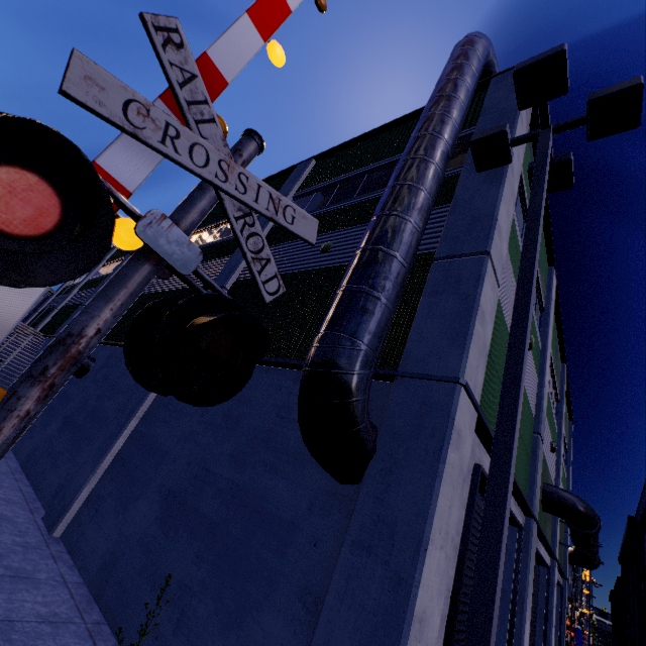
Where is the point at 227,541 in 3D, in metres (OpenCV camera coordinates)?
(-1.48, 3.39, 5.01)

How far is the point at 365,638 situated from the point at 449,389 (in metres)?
2.85

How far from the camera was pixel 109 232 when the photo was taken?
1716 mm

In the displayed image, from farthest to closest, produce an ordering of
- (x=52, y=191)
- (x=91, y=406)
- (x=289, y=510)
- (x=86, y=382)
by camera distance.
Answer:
(x=86, y=382) → (x=91, y=406) → (x=289, y=510) → (x=52, y=191)

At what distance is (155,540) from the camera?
579cm

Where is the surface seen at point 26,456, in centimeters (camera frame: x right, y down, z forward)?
(-1035, 467, 1128)

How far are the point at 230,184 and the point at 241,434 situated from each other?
512cm

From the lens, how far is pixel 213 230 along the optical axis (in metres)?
16.6

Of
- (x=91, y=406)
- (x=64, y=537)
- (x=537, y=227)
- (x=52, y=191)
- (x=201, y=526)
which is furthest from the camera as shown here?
(x=91, y=406)

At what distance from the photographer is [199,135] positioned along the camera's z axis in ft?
7.31

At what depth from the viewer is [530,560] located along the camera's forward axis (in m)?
8.78

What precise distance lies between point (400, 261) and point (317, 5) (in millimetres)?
3142

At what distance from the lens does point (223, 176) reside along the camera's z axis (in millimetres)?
2330

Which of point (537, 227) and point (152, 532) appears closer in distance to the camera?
point (537, 227)

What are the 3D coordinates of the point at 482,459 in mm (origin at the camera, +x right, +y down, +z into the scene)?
(2941, 2514, 5938)

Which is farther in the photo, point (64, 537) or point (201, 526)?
point (64, 537)

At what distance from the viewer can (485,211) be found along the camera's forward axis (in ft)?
20.2

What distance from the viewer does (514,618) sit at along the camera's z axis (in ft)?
25.0

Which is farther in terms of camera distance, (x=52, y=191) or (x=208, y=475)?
(x=208, y=475)

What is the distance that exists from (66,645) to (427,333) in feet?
22.1

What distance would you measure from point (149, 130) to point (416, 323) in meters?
4.46

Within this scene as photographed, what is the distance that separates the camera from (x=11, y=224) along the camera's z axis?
1.41 m

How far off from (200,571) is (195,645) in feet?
2.69
